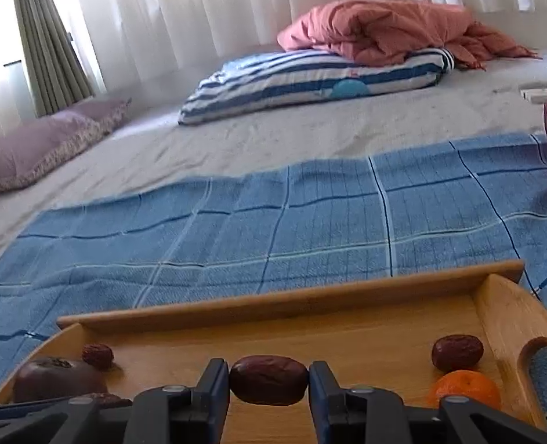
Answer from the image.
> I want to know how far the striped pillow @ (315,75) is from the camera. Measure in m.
Relative to the camera, the striped pillow @ (315,75) sits at a depth of 1.010 m.
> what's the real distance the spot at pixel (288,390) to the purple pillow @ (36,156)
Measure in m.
Measured point to point, the spot at pixel (288,390) and the purple pillow @ (36,156) are 1.279 m apart.
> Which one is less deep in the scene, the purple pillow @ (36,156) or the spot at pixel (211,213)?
Comparing how far the purple pillow @ (36,156) and the spot at pixel (211,213) are from the camera, the nearer is the spot at pixel (211,213).
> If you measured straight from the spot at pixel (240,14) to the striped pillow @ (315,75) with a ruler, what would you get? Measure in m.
The spot at pixel (240,14) and the striped pillow @ (315,75) sit about 0.653 m from each other.
